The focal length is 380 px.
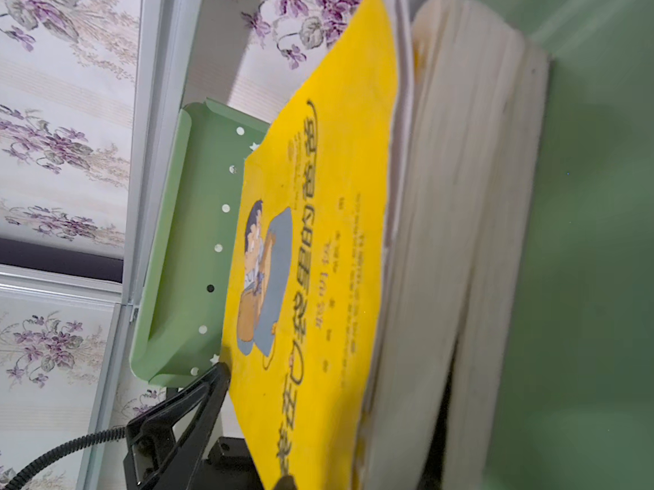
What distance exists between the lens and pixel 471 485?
9.2 centimetres

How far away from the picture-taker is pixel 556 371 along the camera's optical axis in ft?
0.273

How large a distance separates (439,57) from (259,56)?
0.298m

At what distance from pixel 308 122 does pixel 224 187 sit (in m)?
0.177

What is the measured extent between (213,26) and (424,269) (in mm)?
314

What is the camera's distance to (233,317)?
24.9 cm

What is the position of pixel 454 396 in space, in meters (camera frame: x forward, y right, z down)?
(0.088, 0.031, 0.034)

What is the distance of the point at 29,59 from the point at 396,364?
445 millimetres

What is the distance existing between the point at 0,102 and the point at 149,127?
0.236 meters

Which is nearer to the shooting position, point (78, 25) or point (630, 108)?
point (630, 108)

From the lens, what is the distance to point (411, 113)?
0.082 meters

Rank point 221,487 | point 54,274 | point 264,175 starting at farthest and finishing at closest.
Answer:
point 54,274
point 221,487
point 264,175

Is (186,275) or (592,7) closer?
(592,7)

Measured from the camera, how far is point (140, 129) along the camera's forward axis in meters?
0.310

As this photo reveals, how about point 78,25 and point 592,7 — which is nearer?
point 592,7

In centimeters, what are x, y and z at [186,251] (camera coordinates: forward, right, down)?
(28.9, -10.4, 0.6)

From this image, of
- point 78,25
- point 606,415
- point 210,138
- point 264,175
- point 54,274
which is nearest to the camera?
point 606,415

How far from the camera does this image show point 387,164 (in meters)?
0.084

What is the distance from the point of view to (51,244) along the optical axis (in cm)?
73.4

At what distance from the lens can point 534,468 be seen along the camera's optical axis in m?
0.083

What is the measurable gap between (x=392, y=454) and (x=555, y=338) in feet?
0.150

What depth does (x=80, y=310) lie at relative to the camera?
0.734 metres

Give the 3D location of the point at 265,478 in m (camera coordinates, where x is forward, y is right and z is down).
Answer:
(0.139, -0.023, 0.082)
